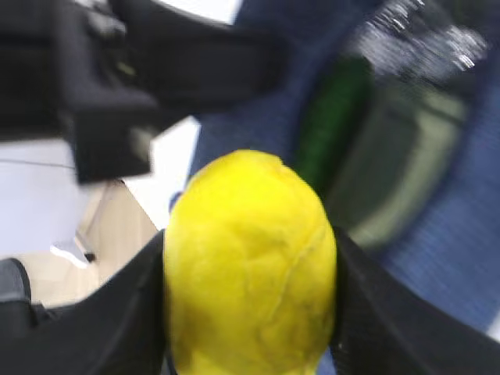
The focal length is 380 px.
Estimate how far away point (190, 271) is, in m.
0.092
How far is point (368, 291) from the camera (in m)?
0.083
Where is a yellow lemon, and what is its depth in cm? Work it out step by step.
Pixel: (248, 258)
Edges: (164, 262), (335, 262)
Apparent size = 335 - 164 = 171 px
Real size: about 4.4 cm
Depth = focal length * real size / apparent size = 380 * 4.4 / 171 = 9.8 cm
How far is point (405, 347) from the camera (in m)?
0.063
